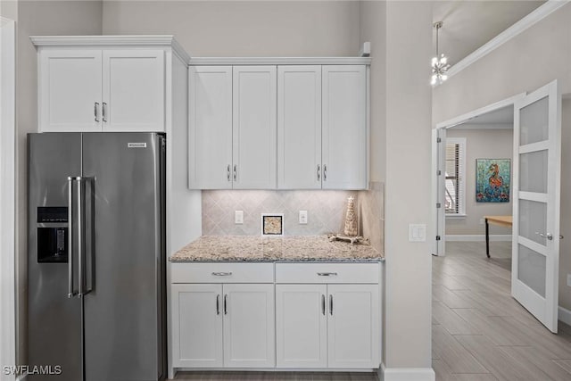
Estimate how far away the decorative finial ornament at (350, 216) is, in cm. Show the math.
Edge pixels: (350, 196), (350, 236)
True size ≈ 36.4 cm
Apparent size = 236 − 196 = 40 px
Focal length ≈ 340 px
Depth = focal length × true size / apparent size = 340 × 36.4 / 40 = 309.4 cm
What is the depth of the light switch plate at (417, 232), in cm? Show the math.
Edge pixels: (408, 232), (426, 232)
True size ≈ 12.6 cm
Apparent size = 426 − 408 = 18 px
Depth = focal length × true size / apparent size = 340 × 12.6 / 18 = 238.0 cm
